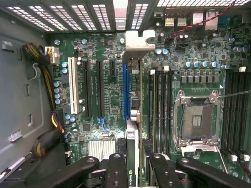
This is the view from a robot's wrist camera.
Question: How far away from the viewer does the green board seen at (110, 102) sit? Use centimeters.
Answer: 25.5 centimeters

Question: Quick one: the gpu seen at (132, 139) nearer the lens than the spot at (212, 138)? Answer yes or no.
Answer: yes

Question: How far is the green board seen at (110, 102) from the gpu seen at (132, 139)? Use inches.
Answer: 4.9 inches

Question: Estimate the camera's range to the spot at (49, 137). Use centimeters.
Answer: 19.6 centimeters

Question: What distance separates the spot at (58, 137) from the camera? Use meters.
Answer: 0.232 meters

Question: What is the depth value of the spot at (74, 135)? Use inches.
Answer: 10.3 inches

